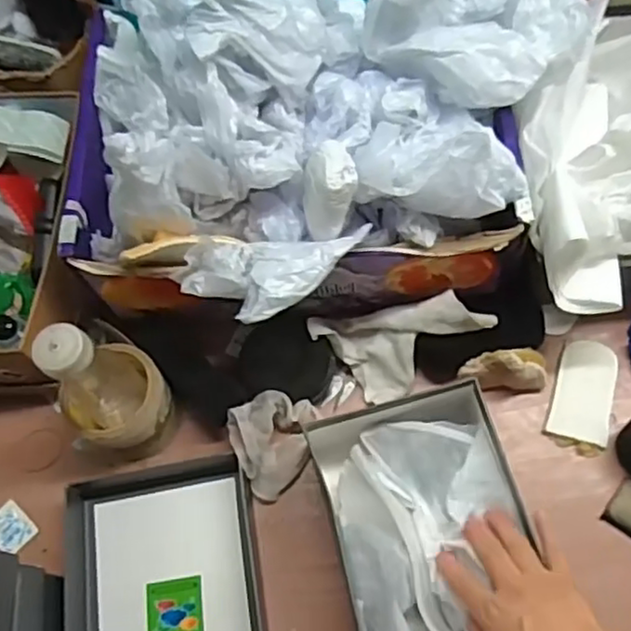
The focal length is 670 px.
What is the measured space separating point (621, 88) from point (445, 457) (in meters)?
0.40

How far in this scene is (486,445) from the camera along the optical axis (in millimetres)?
561

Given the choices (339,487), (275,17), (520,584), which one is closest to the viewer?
(520,584)

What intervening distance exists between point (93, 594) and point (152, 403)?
6.97 inches

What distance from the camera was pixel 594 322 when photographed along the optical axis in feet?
2.23

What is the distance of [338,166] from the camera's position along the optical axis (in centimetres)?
52.2

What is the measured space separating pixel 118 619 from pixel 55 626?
0.197 ft

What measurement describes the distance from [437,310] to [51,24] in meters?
0.51

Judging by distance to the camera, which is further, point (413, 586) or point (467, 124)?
point (467, 124)

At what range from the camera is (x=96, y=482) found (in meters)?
0.65

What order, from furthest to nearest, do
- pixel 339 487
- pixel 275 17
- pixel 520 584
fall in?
pixel 339 487 > pixel 275 17 > pixel 520 584

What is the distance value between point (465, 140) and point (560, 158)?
107 mm

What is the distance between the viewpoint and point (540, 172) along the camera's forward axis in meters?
0.57

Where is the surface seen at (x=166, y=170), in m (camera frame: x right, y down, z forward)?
(-0.115, -0.112, 0.536)

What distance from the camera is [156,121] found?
0.52m

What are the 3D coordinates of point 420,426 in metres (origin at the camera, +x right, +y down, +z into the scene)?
(0.093, 0.098, 0.585)

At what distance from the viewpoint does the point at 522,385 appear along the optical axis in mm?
623

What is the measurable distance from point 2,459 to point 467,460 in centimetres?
45.3

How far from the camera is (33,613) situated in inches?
21.52

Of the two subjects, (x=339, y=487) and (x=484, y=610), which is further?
(x=339, y=487)

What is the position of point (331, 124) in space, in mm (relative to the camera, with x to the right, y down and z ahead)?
(14, -158, 564)

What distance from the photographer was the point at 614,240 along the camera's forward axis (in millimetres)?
550
